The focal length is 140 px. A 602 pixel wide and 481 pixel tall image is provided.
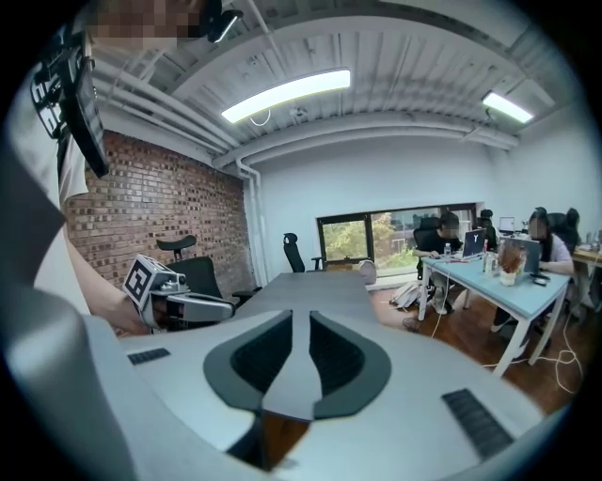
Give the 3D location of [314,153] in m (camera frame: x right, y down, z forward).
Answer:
(0.213, -1.507, 2.279)

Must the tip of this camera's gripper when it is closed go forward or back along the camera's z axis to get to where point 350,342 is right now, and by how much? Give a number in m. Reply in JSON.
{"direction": "back", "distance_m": 0.040}

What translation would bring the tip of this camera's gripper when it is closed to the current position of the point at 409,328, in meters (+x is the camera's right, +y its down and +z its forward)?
(1.173, 0.925, 1.066)

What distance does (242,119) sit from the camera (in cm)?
110.9

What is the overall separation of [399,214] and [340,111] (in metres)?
2.016

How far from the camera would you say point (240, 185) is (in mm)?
2568

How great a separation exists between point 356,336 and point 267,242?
8.514 feet

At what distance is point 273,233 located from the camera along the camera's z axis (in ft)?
8.477

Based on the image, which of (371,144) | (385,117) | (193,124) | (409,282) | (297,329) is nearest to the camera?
(297,329)

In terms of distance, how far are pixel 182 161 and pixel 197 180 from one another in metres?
0.327

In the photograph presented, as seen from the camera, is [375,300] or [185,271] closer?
[185,271]

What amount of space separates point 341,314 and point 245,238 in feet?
7.803

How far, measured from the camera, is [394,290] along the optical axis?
203.5cm

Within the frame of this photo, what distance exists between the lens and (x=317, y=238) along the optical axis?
2446 mm

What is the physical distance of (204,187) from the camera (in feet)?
5.680

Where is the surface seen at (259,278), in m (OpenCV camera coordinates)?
(-0.869, 0.799, 2.717)

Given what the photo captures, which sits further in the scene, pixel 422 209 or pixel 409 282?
pixel 422 209

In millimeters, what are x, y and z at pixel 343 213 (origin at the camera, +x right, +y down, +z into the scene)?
(697, -424, 2323)

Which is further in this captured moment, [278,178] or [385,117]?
[278,178]

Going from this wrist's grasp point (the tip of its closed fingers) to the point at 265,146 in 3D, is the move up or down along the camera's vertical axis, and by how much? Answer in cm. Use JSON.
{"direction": "up", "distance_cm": 134.4}

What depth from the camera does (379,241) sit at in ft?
7.890

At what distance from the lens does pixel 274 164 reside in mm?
2449

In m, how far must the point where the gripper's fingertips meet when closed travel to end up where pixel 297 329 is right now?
0.607

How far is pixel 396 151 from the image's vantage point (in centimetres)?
200.5

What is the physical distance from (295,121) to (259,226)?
191.7 centimetres

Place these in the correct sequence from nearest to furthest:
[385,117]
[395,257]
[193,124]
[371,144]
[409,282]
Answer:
[193,124], [385,117], [409,282], [371,144], [395,257]

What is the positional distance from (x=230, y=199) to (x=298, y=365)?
8.346ft
